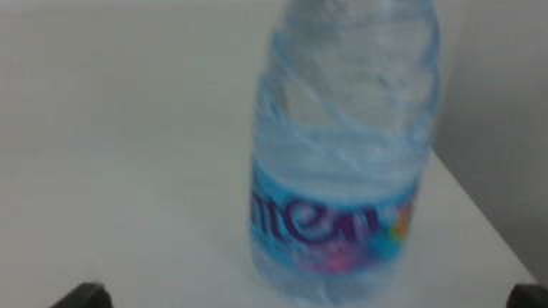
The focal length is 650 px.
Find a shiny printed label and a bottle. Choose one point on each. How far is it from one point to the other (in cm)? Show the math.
Shiny printed label: at (328, 238), depth ≈ 24.0 cm
Bottle: at (335, 123), depth ≈ 22.0 cm
Gap across the image ≈ 4.2 cm
Depth gap = 24.0 − 22.0 = 2.0 cm
Distance = √(gap across the image² + depth gap²) = √(4.2² + 2.0²) = 4.7 cm
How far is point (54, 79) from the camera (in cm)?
42.8
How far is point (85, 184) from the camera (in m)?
0.333
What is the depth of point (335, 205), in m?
0.233
